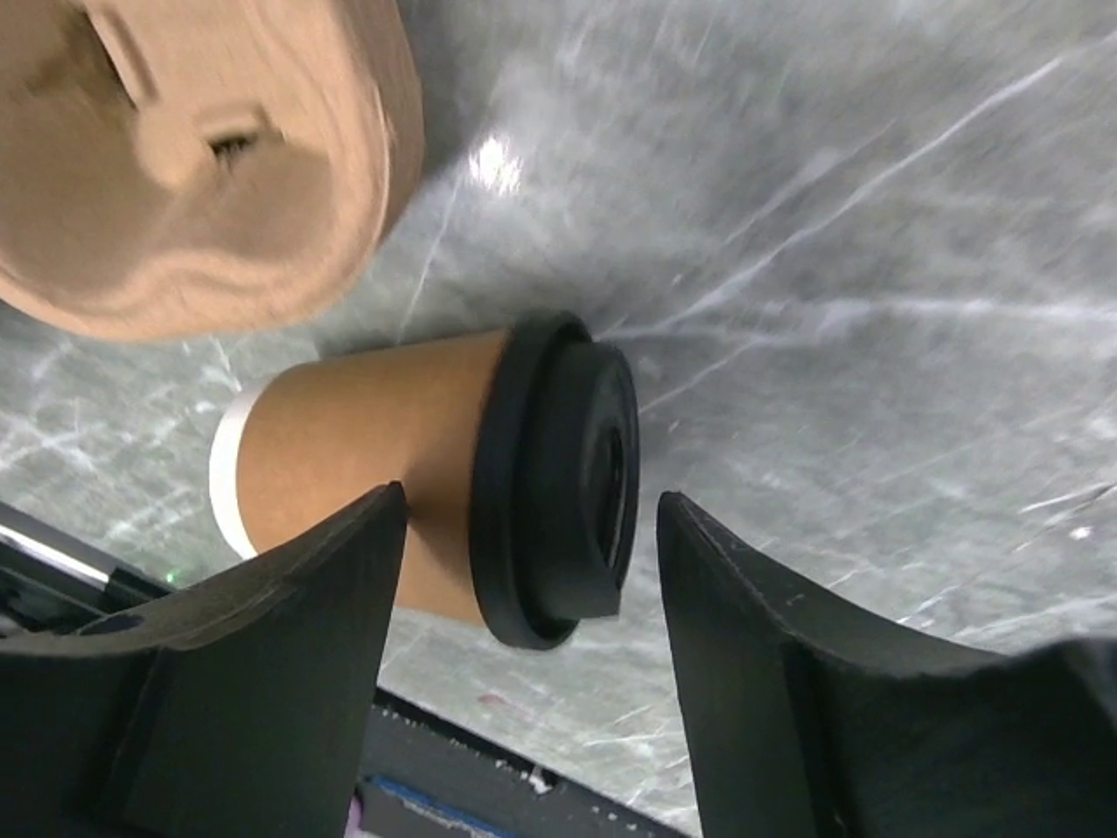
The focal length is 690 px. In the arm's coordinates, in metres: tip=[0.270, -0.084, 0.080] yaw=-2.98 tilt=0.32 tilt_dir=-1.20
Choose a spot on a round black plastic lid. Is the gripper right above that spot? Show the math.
Round black plastic lid: at (555, 467)
Where the gripper would land: (529, 504)
Error right in the picture: about 0.006 m
Error up in the picture: about 0.012 m
Picture right, in the arm's axes = (cos(yaw), sin(yaw)) = (cos(-2.98), sin(-2.98)) = (-0.987, -0.161)
Picture up, in the arm's axes = (-sin(yaw), cos(yaw)) = (0.161, -0.987)
Move = error right * picture right + error up * picture up = 0.006 * (-0.987, -0.161) + 0.012 * (0.161, -0.987) = (-0.004, -0.013) m
New position = tip + move = (0.270, -0.084) + (-0.004, -0.013) = (0.266, -0.097) m
Length of the move = sqrt((-0.004)^2 + (-0.013)^2) = 0.014 m
Lined up (within 0.02 m)? 0.014 < 0.02, so yes
